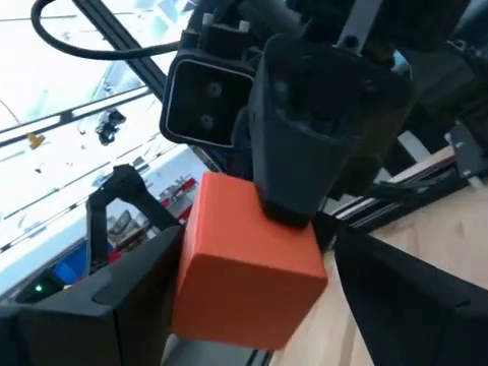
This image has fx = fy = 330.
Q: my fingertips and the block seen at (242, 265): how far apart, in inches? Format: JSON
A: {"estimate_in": 1.5}
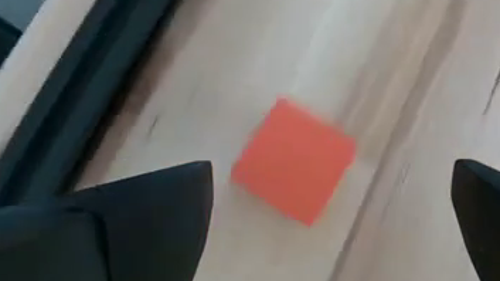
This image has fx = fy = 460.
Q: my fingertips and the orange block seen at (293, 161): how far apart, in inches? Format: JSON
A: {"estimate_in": 1.1}
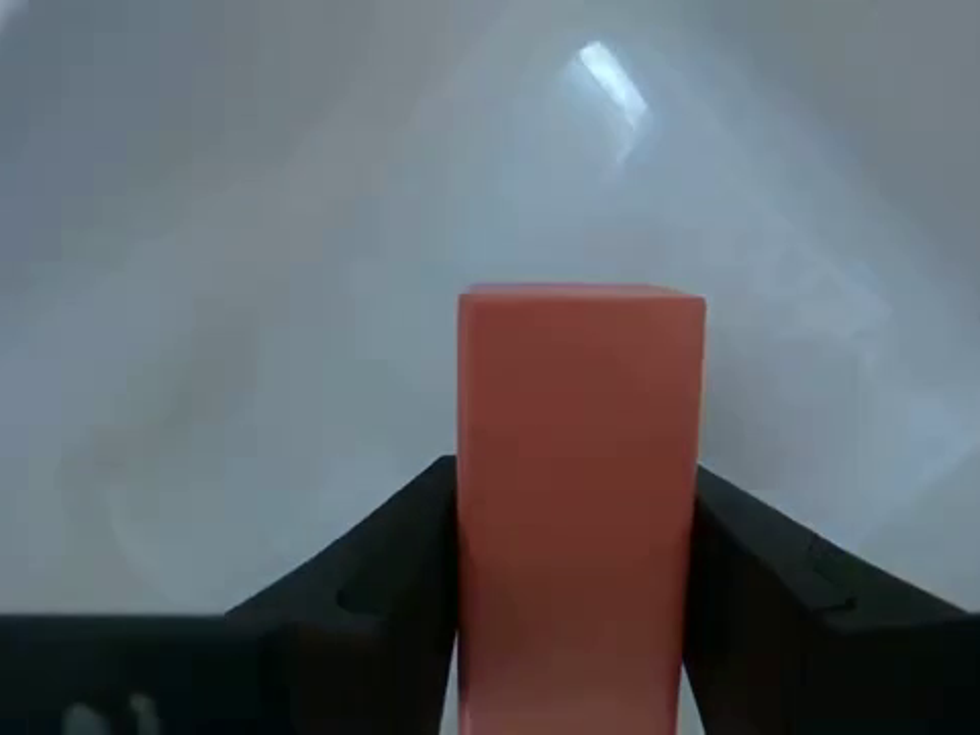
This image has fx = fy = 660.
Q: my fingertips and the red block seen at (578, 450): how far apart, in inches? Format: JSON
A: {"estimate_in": 1.2}
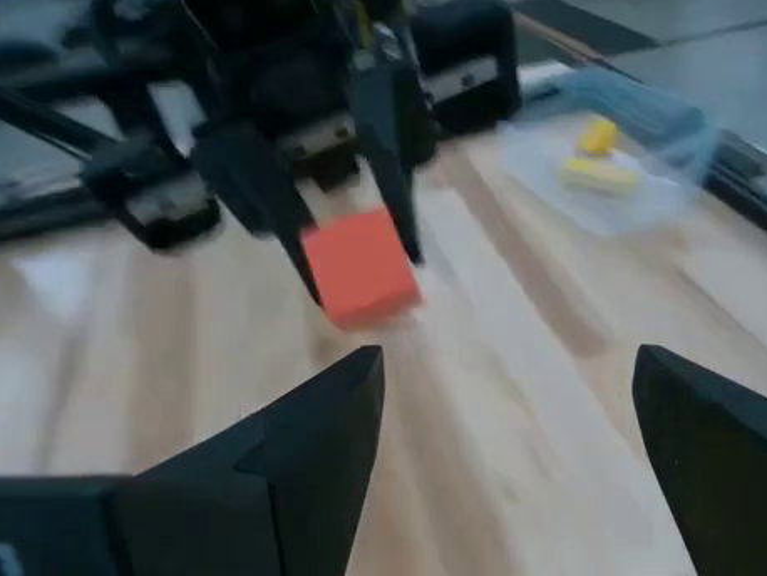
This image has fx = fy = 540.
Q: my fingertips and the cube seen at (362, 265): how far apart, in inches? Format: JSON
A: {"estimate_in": 3.2}
